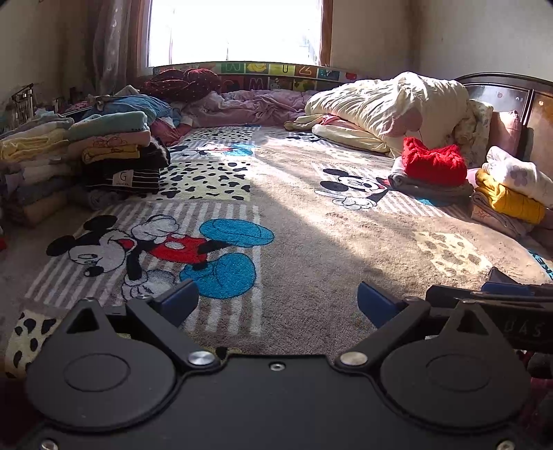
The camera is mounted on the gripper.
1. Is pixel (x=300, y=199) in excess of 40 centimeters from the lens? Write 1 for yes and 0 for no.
1
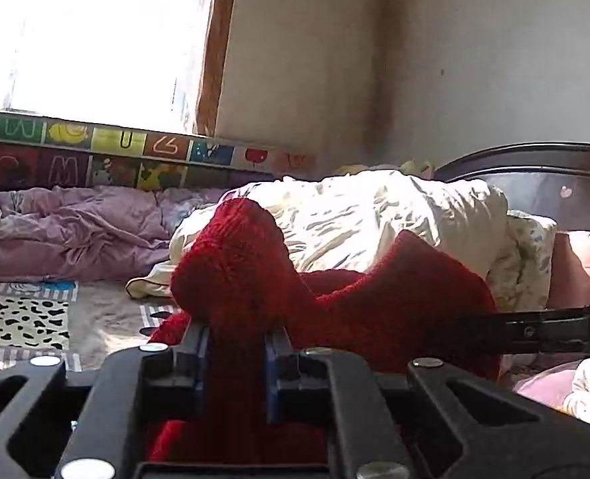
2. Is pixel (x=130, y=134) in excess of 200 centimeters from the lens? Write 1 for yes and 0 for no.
0
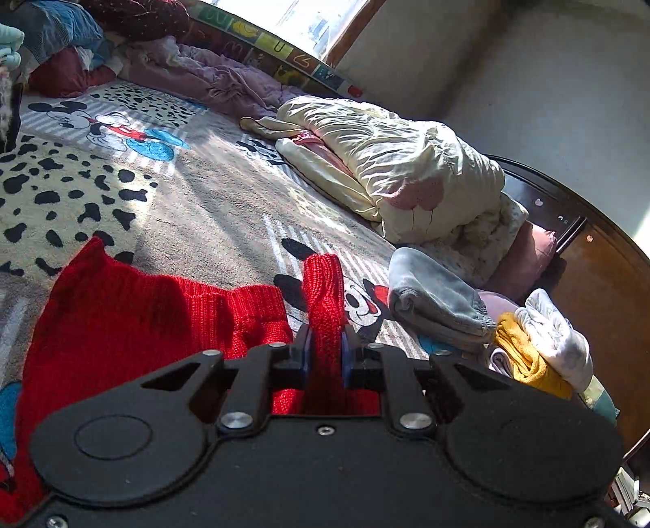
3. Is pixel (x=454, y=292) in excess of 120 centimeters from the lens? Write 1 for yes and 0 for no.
0
